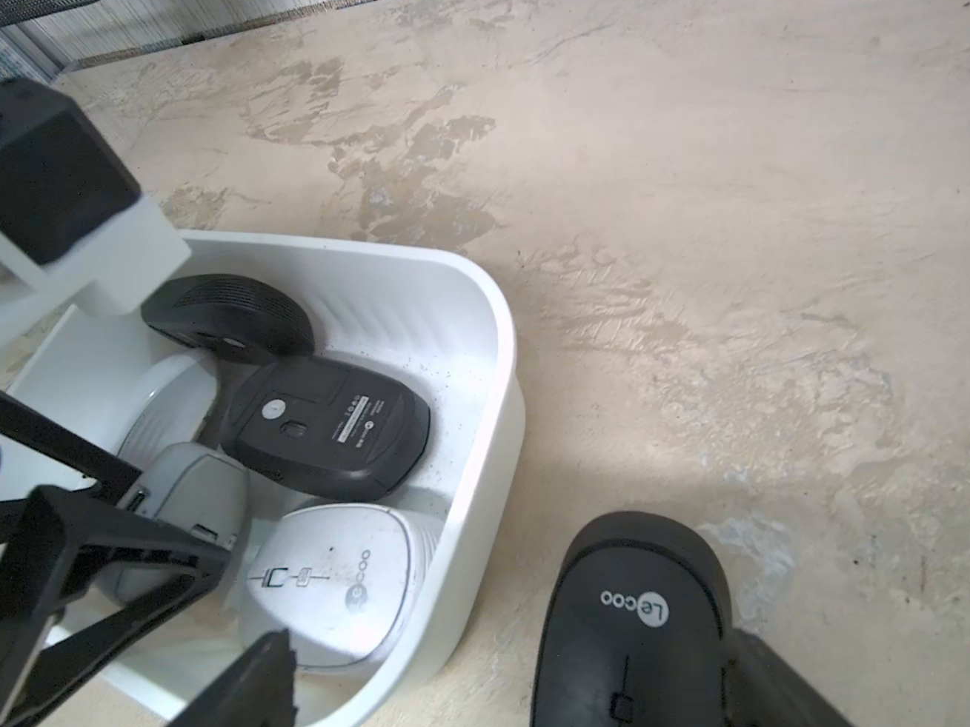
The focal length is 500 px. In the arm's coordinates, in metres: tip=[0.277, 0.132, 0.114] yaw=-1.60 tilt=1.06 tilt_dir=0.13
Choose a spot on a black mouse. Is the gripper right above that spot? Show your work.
Black mouse: pixel (629, 674)
Spot straight below the gripper: (572, 691)
Gap right in the picture ~ 0.018 m
Gap up in the picture ~ 0.004 m
Picture right, in the arm's axes = (cos(yaw), sin(yaw)) = (cos(-1.60), sin(-1.60)) = (-0.029, -1.000)
Picture up, in the arm's axes = (-sin(yaw), cos(yaw)) = (1.000, -0.029)
Move = gap right * picture right + gap up * picture up = 0.018 * (-0.029, -1.000) + 0.004 * (1.000, -0.029) = (0.003, -0.018) m
Goal = tip + move = (0.277, 0.132) + (0.003, -0.018) = (0.280, 0.114) m
Distance to move = sqrt(0.003**2 + (-0.018)**2) = 0.018 m
Lined up (within 0.02 m)? 0.018 < 0.02, so yes
